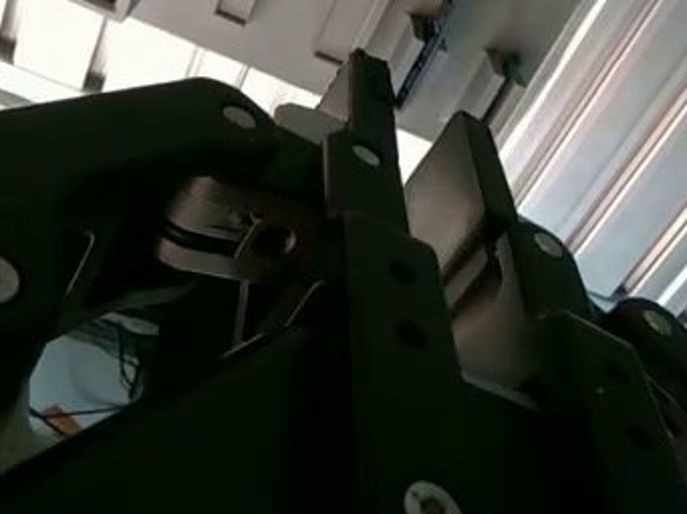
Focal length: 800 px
Query: How far are point <460, 19> and point <432, 474> from each other (centimetres)?
Result: 27.6 centimeters.
Query: Nearer to camera: point <460, 19>, or point <432, 474>?
Result: Point <432, 474>.
Query: Based on this photo, what's the distance between point <3, 254> and point <361, 333> (centimetres)?
Result: 3.6 centimeters.
Query: From the camera, how far is point <381, 23> (centimetres)?
Result: 32.1 centimeters.
